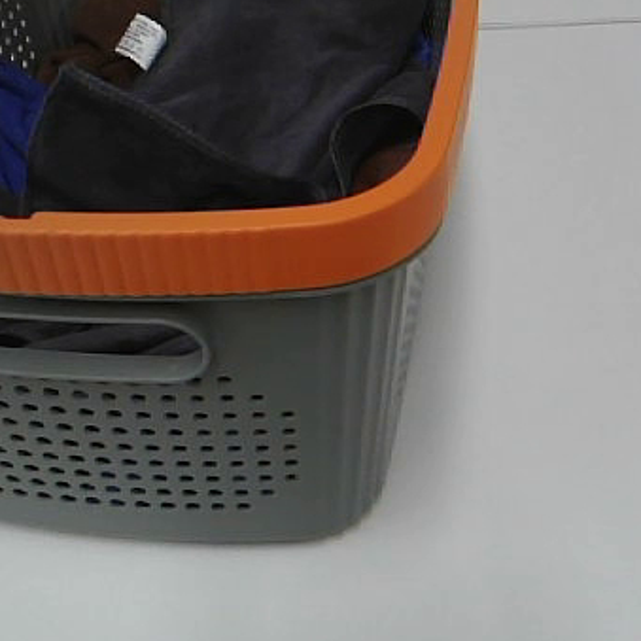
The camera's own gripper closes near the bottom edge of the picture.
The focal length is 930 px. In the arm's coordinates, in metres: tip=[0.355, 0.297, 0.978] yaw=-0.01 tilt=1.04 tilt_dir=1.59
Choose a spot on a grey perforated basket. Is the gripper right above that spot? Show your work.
Grey perforated basket: at (123, 426)
Spot straight below the gripper: below the picture
Offset right in the picture ≈ -0.076 m
Offset up in the picture ≈ 0.147 m
Picture right, in the arm's axes = (cos(yaw), sin(yaw)) = (cos(-0.01), sin(-0.01)) = (1.000, -0.010)
Picture up, in the arm's axes = (-sin(yaw), cos(yaw)) = (0.010, 1.000)
Move = offset right * picture right + offset up * picture up = -0.076 * (1.000, -0.010) + 0.147 * (0.010, 1.000) = (-0.075, 0.148) m
Goal = tip + move = (0.355, 0.297) + (-0.075, 0.148) = (0.280, 0.445) m
Length of the move = sqrt((-0.075)^2 + 0.148^2) = 0.166 m
Lined up (within 0.02 m)? 0.166 >= 0.02, so no
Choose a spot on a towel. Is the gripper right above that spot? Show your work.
Towel: at (267, 91)
Spot straight below the gripper: below the picture
Offset right in the picture ≈ -0.037 m
Offset up in the picture ≈ 0.398 m
Picture right, in the arm's axes = (cos(yaw), sin(yaw)) = (cos(-0.01), sin(-0.01)) = (1.000, -0.010)
Picture up, in the arm's axes = (-sin(yaw), cos(yaw)) = (0.010, 1.000)
Move = offset right * picture right + offset up * picture up = -0.037 * (1.000, -0.010) + 0.398 * (0.010, 1.000) = (-0.033, 0.398) m
Goal = tip + move = (0.355, 0.297) + (-0.033, 0.398) = (0.322, 0.695) m
Length of the move = sqrt((-0.033)^2 + 0.398^2) = 0.399 m
Lined up (within 0.02 m)? 0.399 >= 0.02, so no
